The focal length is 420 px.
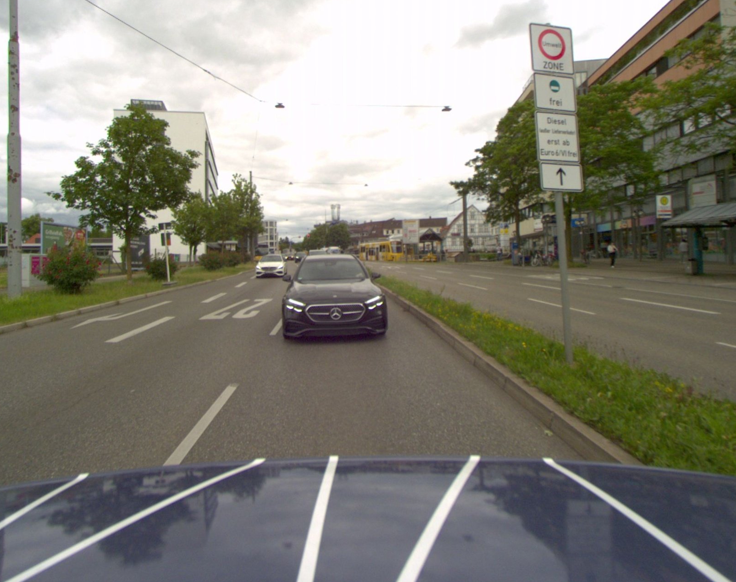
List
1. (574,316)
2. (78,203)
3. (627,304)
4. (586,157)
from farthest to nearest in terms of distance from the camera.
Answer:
(586,157) > (78,203) > (627,304) > (574,316)

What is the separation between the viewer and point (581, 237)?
5089cm

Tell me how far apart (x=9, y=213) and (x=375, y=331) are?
39.7ft

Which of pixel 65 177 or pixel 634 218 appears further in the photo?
pixel 634 218

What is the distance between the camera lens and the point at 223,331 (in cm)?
927

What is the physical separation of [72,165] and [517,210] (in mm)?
33009

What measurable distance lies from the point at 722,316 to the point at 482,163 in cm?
2612

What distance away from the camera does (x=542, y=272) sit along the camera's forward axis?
2908 centimetres

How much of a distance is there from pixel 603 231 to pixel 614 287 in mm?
25752

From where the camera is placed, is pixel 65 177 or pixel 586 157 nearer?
pixel 65 177

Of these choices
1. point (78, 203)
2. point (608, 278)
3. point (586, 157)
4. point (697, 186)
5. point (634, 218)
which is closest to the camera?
point (78, 203)

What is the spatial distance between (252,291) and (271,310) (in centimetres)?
635

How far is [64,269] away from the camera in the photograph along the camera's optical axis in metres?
13.7

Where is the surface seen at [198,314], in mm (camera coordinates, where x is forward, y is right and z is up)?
(11545, -4829, -655)

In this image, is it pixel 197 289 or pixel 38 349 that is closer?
pixel 38 349

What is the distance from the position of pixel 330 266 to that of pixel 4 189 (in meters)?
10.6

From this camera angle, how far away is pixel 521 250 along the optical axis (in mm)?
37452

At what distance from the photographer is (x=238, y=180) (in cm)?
4377

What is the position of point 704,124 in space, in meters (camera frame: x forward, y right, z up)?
(22.55, 17.41, 8.78)

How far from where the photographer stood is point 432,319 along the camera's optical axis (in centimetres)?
895

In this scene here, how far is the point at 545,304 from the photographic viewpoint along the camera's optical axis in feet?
45.1

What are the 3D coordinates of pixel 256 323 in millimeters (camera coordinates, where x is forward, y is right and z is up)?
(10032, -2755, -770)

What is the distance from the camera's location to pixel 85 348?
7676 millimetres
